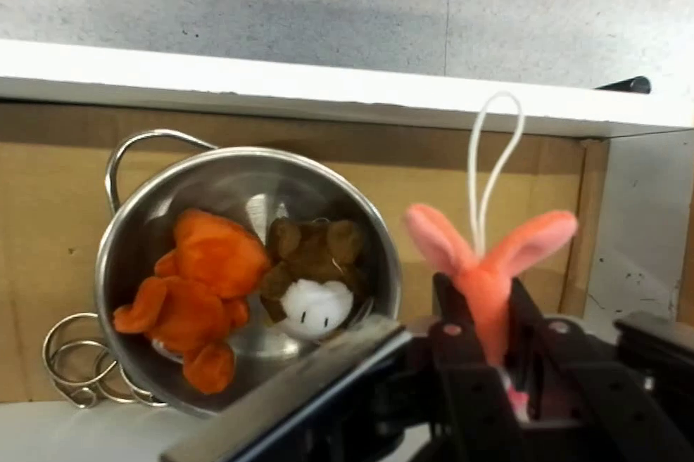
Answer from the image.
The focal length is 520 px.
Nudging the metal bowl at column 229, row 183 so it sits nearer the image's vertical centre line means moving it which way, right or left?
right
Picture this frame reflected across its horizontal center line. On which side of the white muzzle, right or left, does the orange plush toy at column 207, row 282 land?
left
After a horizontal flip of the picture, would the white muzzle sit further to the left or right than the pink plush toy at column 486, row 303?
right
